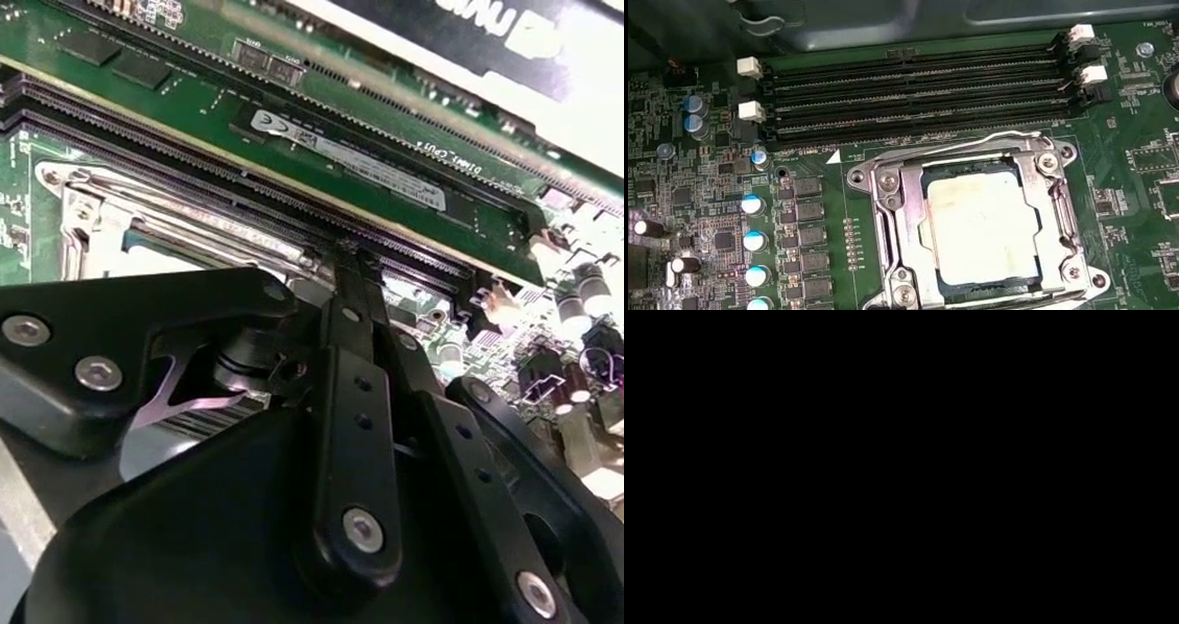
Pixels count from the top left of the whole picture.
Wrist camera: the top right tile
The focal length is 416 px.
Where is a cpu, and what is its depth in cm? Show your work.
Pixel: (982, 223)
Opposite edges: (973, 173), (989, 282)
Size in the image = sqrt((989 - 973)^2 + (282 - 173)^2) = 110 px
True size: about 4.4 cm
Distance from the camera = focal length * true size / size in the image = 416 * 4.4 / 110 = 16.6 cm
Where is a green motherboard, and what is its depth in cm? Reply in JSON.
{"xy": [1145, 224], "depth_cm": 17.7}
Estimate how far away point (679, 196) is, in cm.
17.5
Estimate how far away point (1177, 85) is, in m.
0.189
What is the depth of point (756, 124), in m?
0.170
